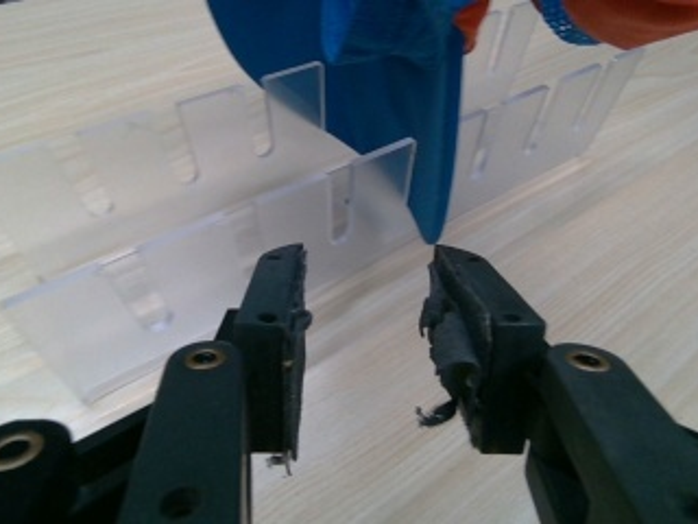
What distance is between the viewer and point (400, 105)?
0.183 meters

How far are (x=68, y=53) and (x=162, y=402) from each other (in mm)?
360

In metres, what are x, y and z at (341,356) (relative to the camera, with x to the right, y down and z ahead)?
(-0.003, 0.039, 0.193)

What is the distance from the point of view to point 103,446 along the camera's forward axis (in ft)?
0.212

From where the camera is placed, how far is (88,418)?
0.169 m

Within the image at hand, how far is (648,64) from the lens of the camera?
14.78 inches

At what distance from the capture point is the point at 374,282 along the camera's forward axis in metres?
0.217

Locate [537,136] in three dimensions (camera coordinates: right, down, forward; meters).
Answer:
(0.093, -0.062, 0.236)

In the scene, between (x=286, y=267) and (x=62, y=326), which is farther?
(x=62, y=326)

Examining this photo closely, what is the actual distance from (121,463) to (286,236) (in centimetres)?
11.2

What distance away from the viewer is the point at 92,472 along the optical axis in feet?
0.208

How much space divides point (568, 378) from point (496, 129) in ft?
0.541

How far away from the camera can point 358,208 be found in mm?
187

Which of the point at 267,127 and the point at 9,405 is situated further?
the point at 267,127

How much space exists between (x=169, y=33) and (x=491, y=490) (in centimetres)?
37.0

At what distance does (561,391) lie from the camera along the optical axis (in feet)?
0.225

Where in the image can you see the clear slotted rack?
(195,252)

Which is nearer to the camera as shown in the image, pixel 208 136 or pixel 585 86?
pixel 208 136
